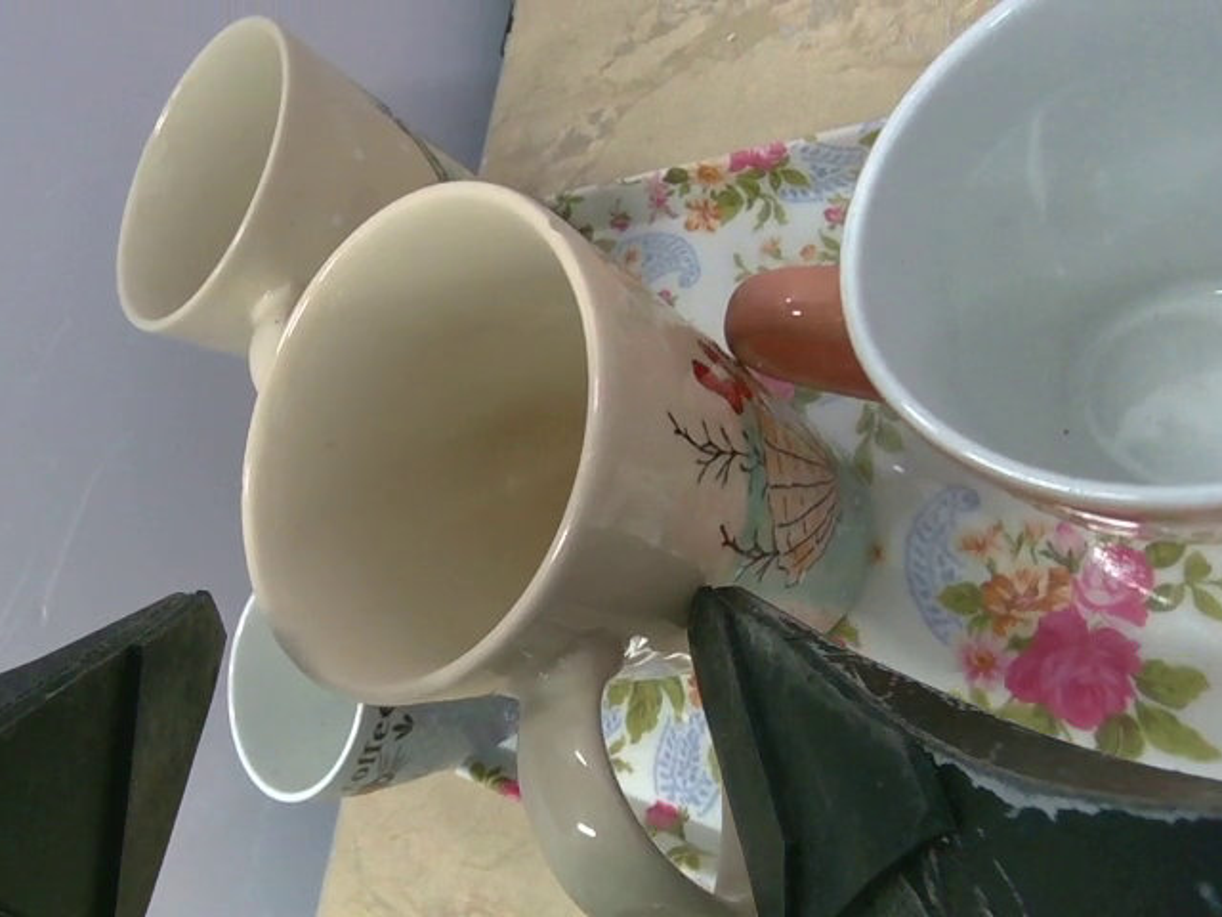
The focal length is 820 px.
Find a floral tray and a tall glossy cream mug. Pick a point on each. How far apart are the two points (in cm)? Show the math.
Floral tray: pixel (1116, 640), depth ≈ 17.9 cm
Tall glossy cream mug: pixel (277, 157), depth ≈ 19.8 cm
Difference across the image ≈ 22.1 cm
Depth difference = 19.8 - 17.9 = 1.9 cm
Total distance = √(difference across the image² + depth difference²) = √(22.1² + 1.9²) = 22.2 cm
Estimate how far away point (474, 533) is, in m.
0.173
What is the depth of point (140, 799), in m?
0.115
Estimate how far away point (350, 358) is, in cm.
15.3
